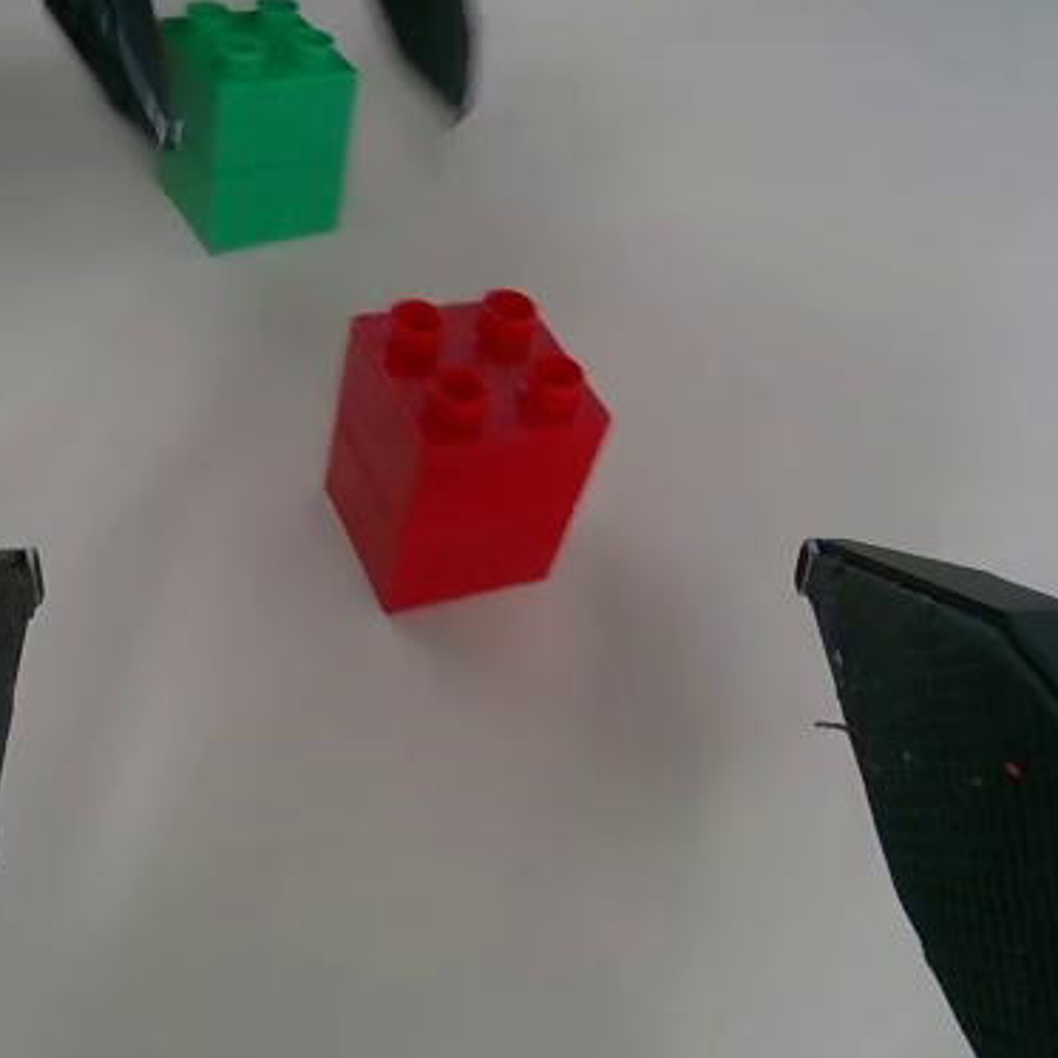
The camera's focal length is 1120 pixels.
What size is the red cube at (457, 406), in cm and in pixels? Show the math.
Physical size ≈ 4.6 cm
Edge pixels: (436, 306), (497, 586)
Apparent size = √((497 − 436)² + (586 − 306)²) = 287 px
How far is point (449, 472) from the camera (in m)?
0.161
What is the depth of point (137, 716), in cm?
15.8
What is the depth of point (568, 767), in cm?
16.0
